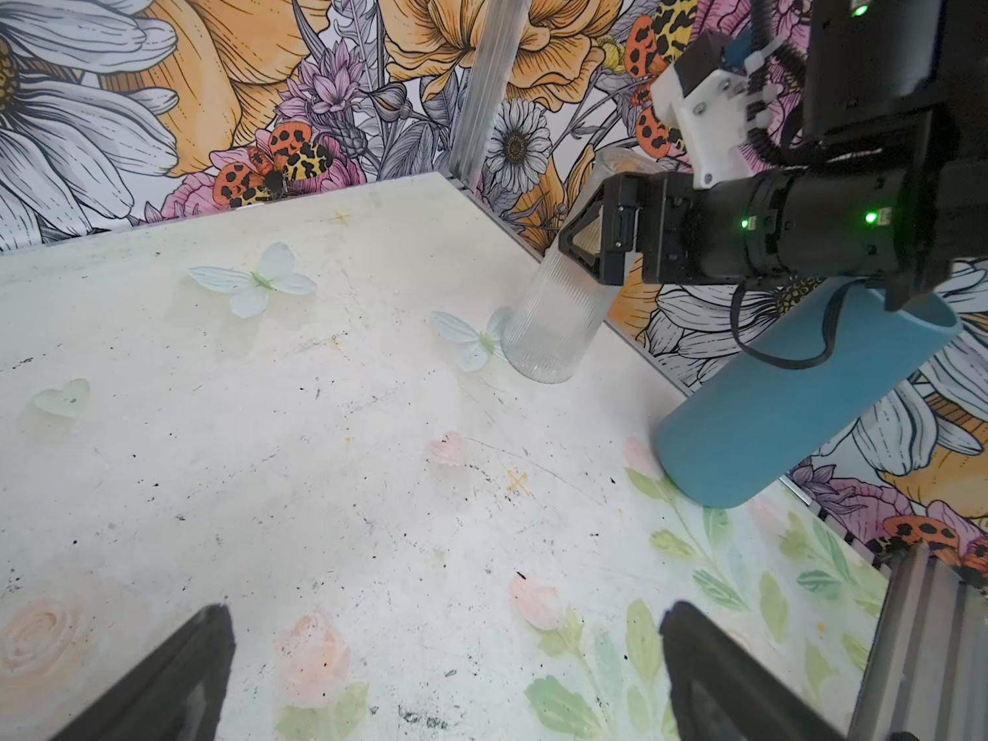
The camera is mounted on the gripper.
- the blue cylindrical container at 761,414 less than 700 mm from the end effector fingertips
- Yes.
